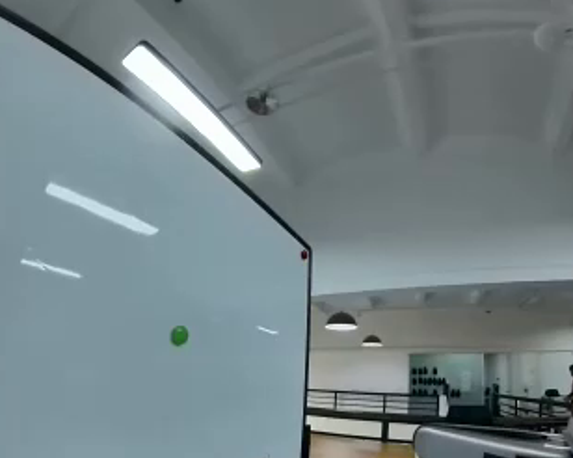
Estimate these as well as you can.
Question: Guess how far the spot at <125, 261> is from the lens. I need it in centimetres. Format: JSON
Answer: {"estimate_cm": 43.2}

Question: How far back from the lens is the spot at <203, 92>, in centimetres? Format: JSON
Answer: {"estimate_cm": 268.8}

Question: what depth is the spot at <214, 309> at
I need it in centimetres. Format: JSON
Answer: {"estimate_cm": 59.2}

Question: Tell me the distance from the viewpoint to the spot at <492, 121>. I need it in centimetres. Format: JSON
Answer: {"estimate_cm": 256.5}

